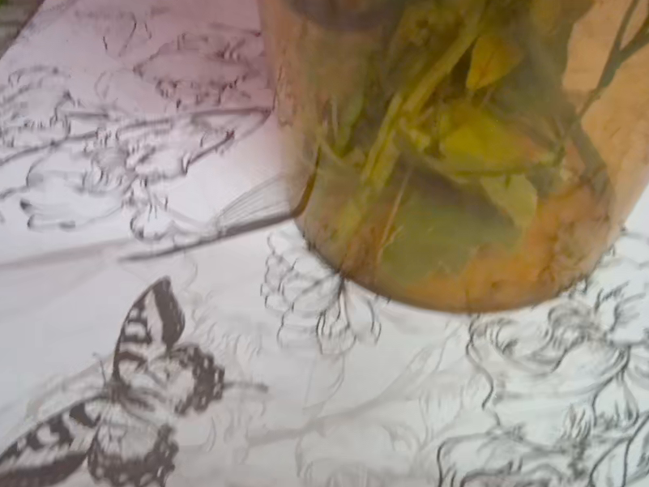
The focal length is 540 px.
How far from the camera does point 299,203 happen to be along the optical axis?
0.21 meters

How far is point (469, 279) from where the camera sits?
18.5cm

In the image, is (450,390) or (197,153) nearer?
(450,390)

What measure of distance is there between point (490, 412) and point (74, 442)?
0.439 feet

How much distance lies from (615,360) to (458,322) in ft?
0.18

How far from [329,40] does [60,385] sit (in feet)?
0.45

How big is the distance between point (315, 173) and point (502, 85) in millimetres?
71

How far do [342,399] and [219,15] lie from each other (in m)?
0.26

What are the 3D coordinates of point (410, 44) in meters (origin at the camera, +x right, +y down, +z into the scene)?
(0.020, -0.043, 0.134)

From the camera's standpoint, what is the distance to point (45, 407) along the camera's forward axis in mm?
178

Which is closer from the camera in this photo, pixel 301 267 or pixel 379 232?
pixel 379 232

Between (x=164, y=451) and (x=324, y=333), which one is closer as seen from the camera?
(x=164, y=451)

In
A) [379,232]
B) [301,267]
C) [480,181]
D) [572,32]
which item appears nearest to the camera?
[572,32]

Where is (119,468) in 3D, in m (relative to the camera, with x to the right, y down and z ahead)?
(-0.063, 0.066, 0.163)

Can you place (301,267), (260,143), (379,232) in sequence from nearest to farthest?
(379,232) < (301,267) < (260,143)

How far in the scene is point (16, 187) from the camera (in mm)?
254

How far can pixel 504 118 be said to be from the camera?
14.0cm

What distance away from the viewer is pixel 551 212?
0.17 meters

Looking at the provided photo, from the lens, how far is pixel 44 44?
341mm

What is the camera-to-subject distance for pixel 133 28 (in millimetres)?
348

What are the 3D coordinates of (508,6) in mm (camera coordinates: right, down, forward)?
(39, -46, 121)

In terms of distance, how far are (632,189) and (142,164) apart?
0.20 metres

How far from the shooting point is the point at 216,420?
0.17 meters
